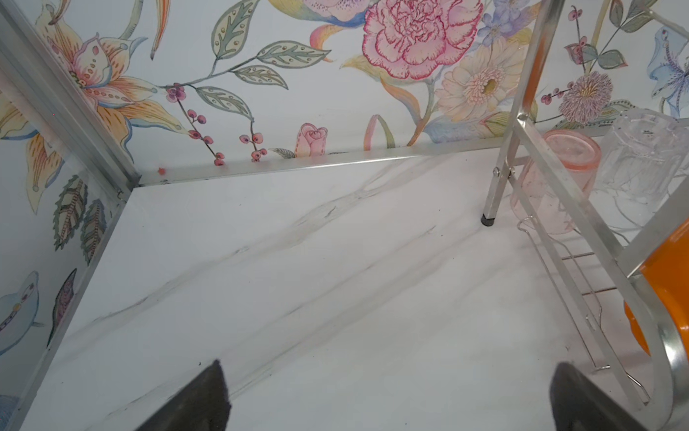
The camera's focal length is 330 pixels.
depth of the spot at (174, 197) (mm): 481
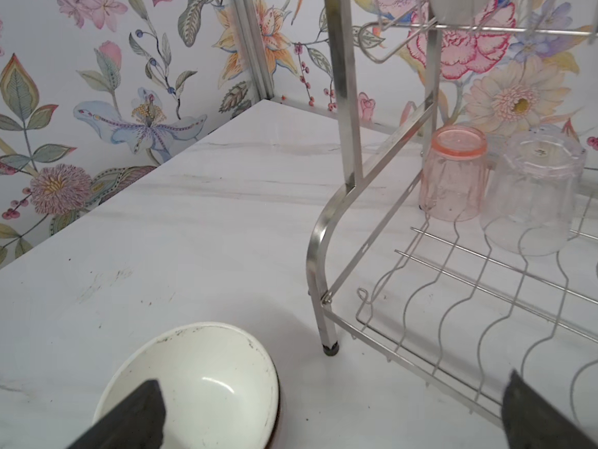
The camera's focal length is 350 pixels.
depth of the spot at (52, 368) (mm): 414
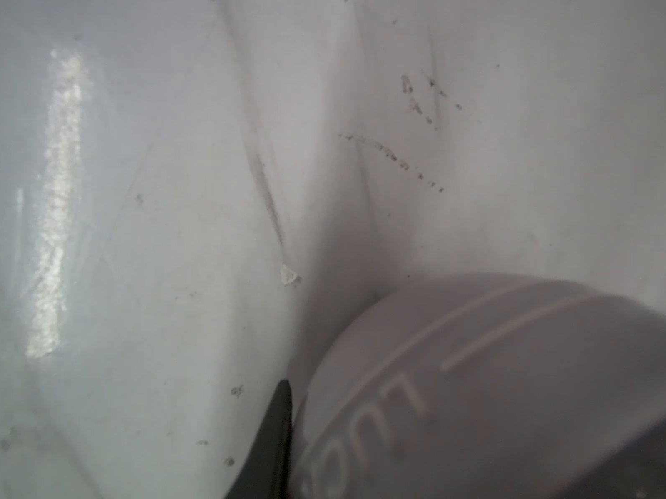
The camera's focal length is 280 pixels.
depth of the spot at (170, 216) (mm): 81
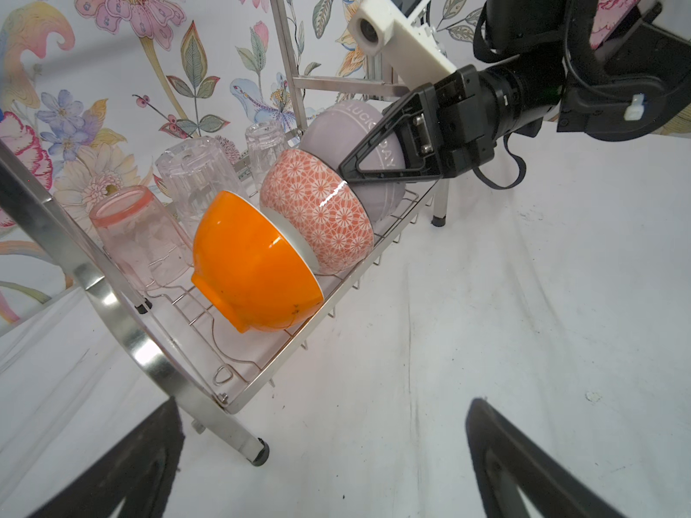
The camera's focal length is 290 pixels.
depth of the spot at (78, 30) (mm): 336
